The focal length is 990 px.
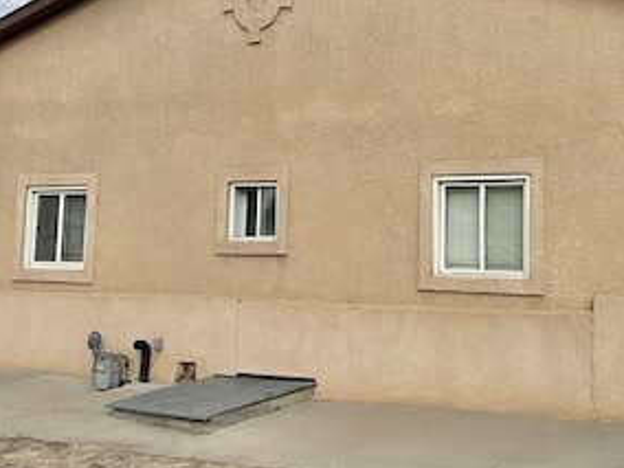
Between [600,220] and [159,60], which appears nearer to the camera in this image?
[600,220]

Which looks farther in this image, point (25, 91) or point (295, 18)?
point (25, 91)

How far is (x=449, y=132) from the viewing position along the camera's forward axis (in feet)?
32.1

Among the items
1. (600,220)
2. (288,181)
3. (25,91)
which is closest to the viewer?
(600,220)

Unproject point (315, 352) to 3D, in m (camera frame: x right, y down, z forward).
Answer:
(0.04, 1.22, 10.44)

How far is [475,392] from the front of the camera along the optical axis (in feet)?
31.3

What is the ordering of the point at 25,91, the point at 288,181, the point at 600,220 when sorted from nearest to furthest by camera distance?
the point at 600,220 < the point at 288,181 < the point at 25,91

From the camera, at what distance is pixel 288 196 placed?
1077 centimetres

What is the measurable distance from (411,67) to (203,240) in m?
3.18

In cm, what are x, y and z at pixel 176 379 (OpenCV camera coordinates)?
(-150, 161, 1135)

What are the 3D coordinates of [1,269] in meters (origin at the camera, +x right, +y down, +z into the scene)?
(-3.93, 0.42, 12.93)

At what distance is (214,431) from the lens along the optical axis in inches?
352

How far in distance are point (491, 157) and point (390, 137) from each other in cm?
113

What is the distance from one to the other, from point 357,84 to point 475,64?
53.6 inches

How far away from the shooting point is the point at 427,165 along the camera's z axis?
9.88 meters

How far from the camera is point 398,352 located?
992cm

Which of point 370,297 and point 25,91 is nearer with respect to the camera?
point 370,297

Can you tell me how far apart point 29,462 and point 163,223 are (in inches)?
165

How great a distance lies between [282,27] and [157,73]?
5.91 ft

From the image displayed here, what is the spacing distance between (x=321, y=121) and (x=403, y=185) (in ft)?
4.06

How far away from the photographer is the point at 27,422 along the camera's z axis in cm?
954

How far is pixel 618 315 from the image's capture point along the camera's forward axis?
8.82 m

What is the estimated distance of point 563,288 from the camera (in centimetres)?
916
